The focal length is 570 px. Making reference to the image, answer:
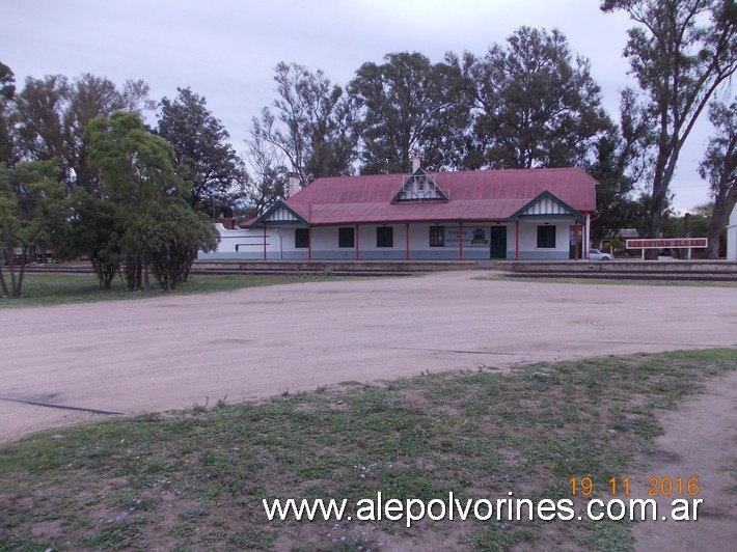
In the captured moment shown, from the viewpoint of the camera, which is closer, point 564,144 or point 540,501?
point 540,501

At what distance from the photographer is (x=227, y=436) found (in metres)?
4.86

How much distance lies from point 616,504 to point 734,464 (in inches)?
49.3

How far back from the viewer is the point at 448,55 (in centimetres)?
5634

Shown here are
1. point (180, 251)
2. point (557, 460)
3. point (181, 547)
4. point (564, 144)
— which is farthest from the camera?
point (564, 144)

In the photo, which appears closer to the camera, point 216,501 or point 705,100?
point 216,501

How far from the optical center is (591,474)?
413 cm

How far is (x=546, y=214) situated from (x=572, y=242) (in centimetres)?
634

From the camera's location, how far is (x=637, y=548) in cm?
333

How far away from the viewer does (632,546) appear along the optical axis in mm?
3344

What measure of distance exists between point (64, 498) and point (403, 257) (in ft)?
112

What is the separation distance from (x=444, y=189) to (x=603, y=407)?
3445 cm

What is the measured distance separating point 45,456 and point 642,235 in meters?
57.7

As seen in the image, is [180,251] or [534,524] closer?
[534,524]

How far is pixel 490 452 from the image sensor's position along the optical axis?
14.7 ft

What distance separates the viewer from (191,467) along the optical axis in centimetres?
425

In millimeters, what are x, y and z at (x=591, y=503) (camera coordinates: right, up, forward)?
(1481, -1515, 3781)

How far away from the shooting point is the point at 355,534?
11.2 ft

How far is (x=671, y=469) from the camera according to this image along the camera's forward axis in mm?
4246

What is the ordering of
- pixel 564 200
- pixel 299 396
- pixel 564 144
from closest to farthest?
pixel 299 396 < pixel 564 200 < pixel 564 144

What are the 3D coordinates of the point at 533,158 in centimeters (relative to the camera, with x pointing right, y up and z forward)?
(1501, 1075, 5188)

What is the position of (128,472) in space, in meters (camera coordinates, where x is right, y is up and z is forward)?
(-1.77, -1.45, 4.18)

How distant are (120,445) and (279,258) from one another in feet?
119
